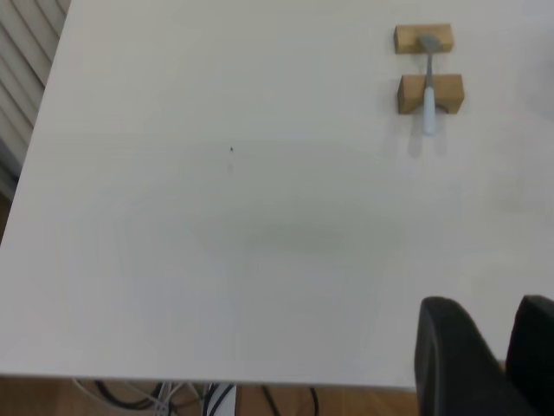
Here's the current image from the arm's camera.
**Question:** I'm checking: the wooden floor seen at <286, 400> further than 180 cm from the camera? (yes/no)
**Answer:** No.

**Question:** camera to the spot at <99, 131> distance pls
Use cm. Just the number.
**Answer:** 56.4

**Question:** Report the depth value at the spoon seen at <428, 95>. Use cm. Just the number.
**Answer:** 52.3

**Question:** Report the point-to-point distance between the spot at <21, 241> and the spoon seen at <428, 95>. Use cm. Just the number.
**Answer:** 41.7

